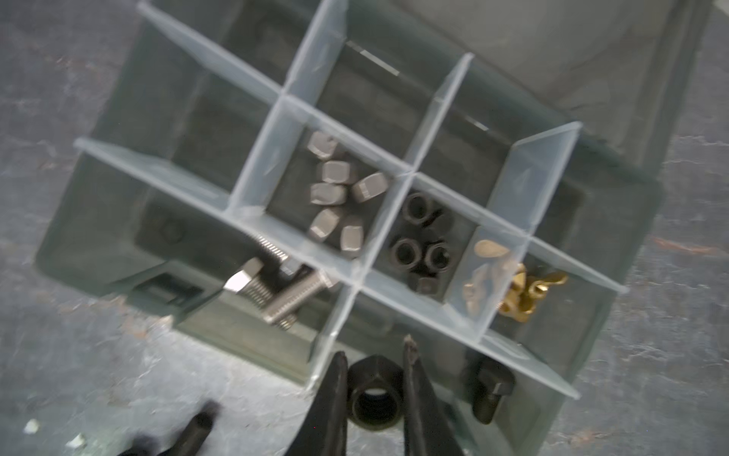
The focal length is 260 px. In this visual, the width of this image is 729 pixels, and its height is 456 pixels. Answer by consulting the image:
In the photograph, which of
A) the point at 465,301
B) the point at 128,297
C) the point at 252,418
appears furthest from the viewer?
the point at 252,418

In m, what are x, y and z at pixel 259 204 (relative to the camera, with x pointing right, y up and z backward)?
(-0.067, 0.010, -0.157)

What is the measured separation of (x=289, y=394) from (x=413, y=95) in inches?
8.87

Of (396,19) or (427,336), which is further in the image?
(427,336)

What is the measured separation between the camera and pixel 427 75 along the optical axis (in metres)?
0.175

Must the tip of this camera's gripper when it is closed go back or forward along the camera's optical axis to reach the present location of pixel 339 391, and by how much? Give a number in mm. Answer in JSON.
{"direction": "back", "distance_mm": 20}

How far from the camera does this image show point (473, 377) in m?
0.206

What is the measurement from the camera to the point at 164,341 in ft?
0.598

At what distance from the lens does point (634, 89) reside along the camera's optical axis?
203mm

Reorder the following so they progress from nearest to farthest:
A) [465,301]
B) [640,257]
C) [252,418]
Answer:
[465,301] → [252,418] → [640,257]

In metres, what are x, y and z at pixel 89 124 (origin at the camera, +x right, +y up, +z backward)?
(-0.185, 0.060, -0.169)

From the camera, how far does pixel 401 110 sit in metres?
0.183

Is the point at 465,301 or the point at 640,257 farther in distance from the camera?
the point at 640,257

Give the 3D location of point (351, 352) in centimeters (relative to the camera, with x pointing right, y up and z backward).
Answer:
(-1.3, -9.2, -19.5)

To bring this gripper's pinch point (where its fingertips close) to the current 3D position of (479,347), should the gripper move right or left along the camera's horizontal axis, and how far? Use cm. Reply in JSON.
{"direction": "right", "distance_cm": 5.7}

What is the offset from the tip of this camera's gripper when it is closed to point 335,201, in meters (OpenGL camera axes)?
(-0.026, 0.063, -0.068)

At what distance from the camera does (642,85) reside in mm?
203

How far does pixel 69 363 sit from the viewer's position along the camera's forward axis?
0.177 metres

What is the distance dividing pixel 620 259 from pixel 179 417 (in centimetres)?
32.1

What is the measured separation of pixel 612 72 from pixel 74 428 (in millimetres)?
467

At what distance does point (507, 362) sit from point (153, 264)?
0.227 metres

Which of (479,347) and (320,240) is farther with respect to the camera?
(320,240)

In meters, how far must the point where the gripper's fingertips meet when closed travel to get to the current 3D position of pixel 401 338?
0.110

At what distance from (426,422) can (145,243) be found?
0.668 feet

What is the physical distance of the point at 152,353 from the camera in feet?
0.597

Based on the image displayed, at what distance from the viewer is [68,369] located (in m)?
0.177

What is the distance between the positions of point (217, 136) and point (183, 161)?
0.028 m
